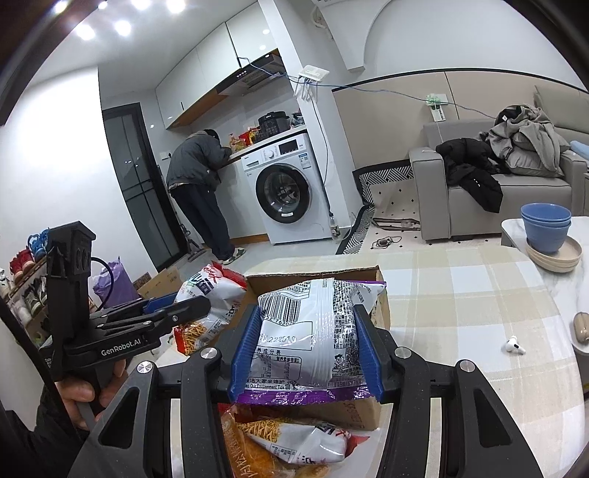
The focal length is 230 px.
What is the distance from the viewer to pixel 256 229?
272.4 centimetres

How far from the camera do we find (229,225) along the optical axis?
9.331 ft

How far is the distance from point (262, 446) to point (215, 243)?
2.267 metres

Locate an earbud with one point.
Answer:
[514,346]

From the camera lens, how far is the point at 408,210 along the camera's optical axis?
2.358 meters

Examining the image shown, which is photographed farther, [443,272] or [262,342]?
[443,272]

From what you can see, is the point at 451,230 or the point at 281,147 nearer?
the point at 451,230

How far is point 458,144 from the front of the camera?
1134 millimetres

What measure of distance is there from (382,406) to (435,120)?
2.659m

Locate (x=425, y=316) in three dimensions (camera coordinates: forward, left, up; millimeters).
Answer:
(310, -190, -97)

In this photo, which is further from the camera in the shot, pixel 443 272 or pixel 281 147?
pixel 281 147

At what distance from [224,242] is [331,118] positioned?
173.4cm

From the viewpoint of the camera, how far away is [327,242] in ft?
8.039

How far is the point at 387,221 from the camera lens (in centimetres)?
230.0

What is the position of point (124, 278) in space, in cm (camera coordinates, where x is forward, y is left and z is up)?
(115.6, 120.1, -16.0)

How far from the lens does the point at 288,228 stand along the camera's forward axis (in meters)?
2.567

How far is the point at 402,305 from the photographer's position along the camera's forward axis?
350mm

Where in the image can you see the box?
(383,313)

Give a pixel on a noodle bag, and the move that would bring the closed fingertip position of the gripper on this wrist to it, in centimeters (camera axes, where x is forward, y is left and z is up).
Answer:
[295, 441], offset (1.0, 0.9, -11.8)

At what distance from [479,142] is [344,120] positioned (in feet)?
5.342
